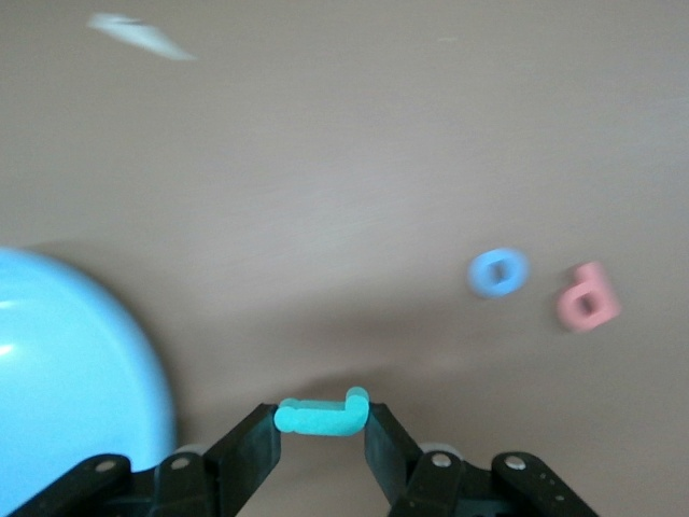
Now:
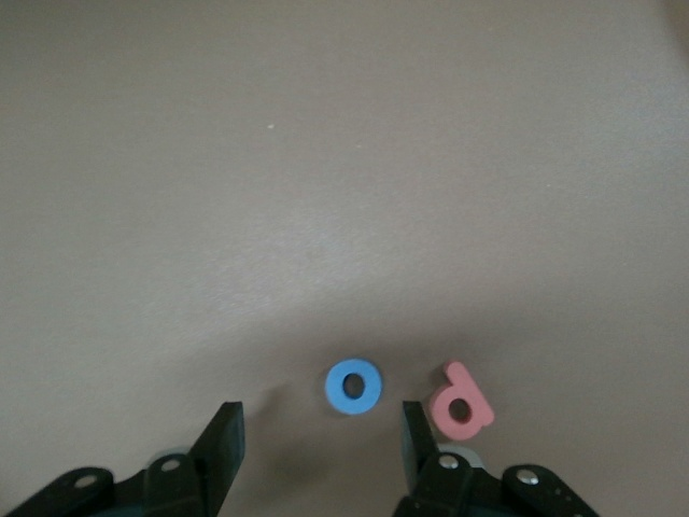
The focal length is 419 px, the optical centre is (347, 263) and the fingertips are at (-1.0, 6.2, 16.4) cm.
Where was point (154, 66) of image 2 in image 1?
out of view
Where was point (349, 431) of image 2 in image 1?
[487, 312]
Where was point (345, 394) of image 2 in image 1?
[489, 279]
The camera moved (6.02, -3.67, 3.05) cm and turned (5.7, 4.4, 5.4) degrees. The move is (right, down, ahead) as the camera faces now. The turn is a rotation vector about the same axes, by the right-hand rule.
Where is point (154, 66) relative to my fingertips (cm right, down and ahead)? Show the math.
Match in image 1: out of view, so can't triangulate
Depth by eye ~ 20.7 cm
Right of the camera ~ -9.7 cm
Down from the camera ~ -9.9 cm
Offset = (right, down, depth) - fingertips = (-9.7, -9.9, 20.7) - (-1.0, 6.2, 16.4) = (-8.7, -16.1, 4.3) cm
Is that point where the fingertips would close? no
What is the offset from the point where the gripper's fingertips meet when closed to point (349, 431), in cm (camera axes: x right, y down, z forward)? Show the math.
Match in image 1: (487, 312)
Lens distortion: small
Corrected for the turn = (487, 312) rotated by (-5.7, -4.4, -5.4) degrees = (460, 341)
Shift in x = 460 - 349 = 111 px
Pixels from centre = 460 - 347 = 113 px
Depth = (focal length * move right - pixels from centre * move ahead) / shift = (419 * 6.02 - 113 * 3.05) / 111 = (2522.38 - 344.65) / 111 = 2177.73 / 111 = 19.6 cm
Right of the camera = (x - centre x) * depth / focal length = (349 - 347) * 19.6 / 419 = 0.1 cm
Down from the camera = (y - centre y) * depth / focal length = (431 - 263) * 19.6 / 419 = 7.9 cm
Offset = (right, down, depth) - fingertips = (0.1, 7.9, 19.6) - (-1.0, 6.2, 16.4) = (1.1, 1.7, 3.2) cm
Is that point where the fingertips would close? no
